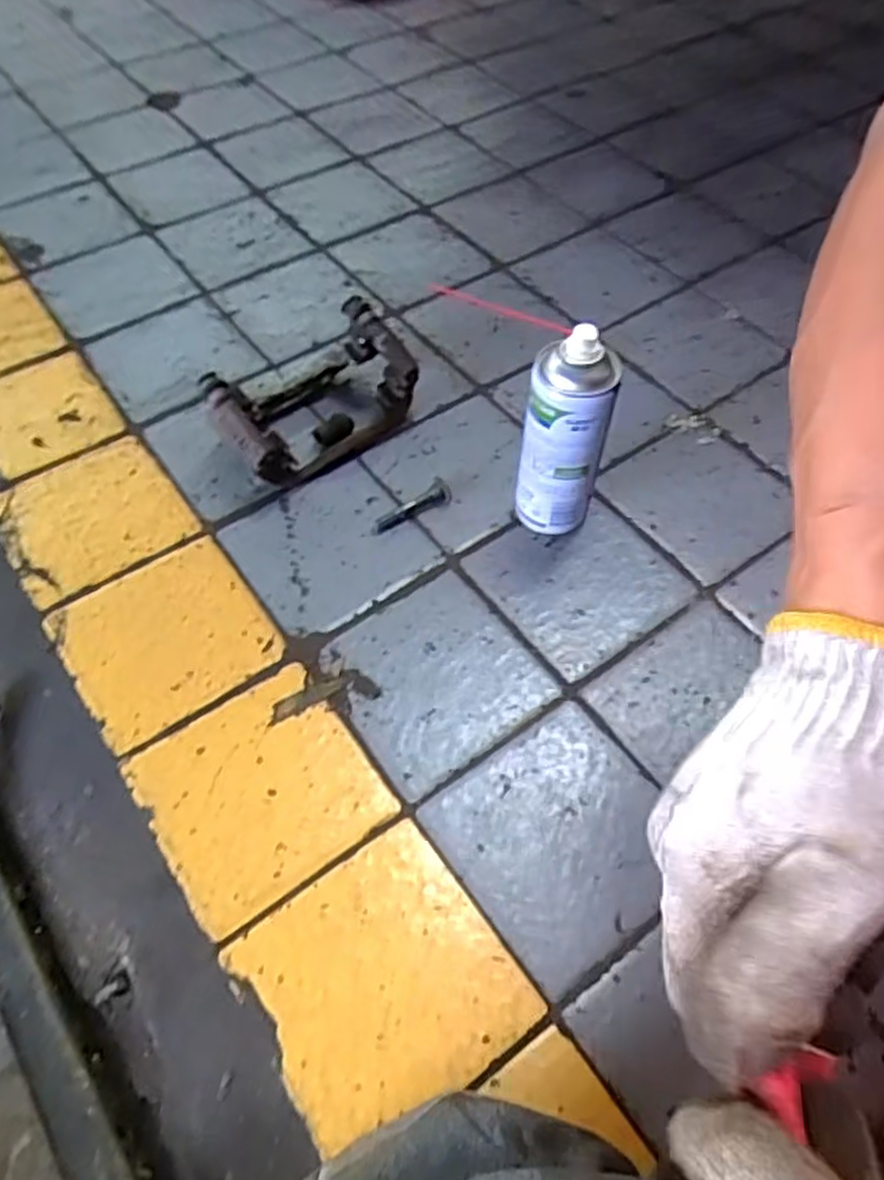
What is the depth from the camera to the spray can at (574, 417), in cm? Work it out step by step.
Edge pixels: (590, 323), (537, 534)
Real size across the view ≈ 17.4 cm
Apparent size = √((590 - 537)² + (534 - 323)²) = 218 px
Focal length ≈ 760 px
Distance = focal length · real size / apparent size = 760 · 17.4 / 218 = 60.7 cm
